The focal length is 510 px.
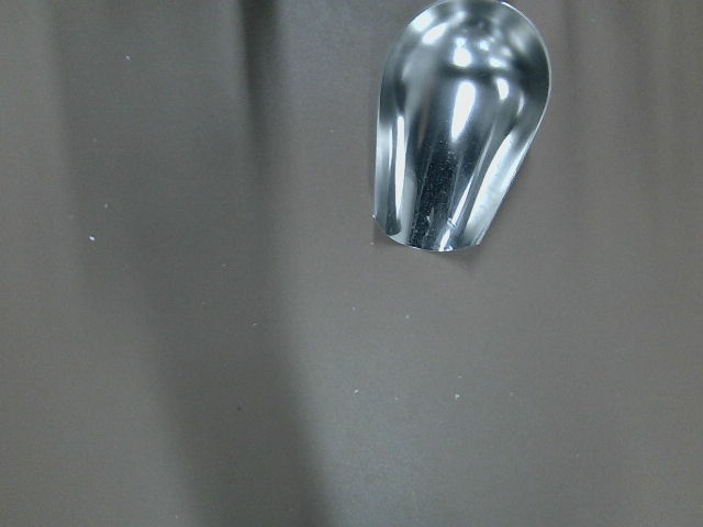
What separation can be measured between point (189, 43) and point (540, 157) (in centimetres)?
23.8

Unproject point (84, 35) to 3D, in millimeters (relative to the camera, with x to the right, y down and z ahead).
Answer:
(-172, -145, 324)

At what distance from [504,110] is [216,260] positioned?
202mm

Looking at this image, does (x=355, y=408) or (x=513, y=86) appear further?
(x=355, y=408)

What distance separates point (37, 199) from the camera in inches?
12.97

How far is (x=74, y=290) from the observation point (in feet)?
1.09

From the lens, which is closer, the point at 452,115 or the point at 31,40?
the point at 452,115

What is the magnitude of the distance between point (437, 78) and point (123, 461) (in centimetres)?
32.0

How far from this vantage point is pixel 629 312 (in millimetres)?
339

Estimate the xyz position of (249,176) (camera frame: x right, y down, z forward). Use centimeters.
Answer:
(-6.7, -5.6, 33.0)

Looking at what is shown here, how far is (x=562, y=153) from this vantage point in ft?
1.09

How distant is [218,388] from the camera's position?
0.34m

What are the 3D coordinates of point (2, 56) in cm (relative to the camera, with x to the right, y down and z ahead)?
(-22.4, -13.2, 32.4)

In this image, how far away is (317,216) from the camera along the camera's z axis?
0.33 metres

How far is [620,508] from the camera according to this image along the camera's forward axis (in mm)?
347

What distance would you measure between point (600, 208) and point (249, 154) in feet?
0.76

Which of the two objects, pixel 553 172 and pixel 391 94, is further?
pixel 553 172

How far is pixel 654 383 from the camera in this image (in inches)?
13.46

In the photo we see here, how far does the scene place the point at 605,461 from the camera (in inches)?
13.59

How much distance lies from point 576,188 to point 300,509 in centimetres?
28.3

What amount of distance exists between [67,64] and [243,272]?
174mm
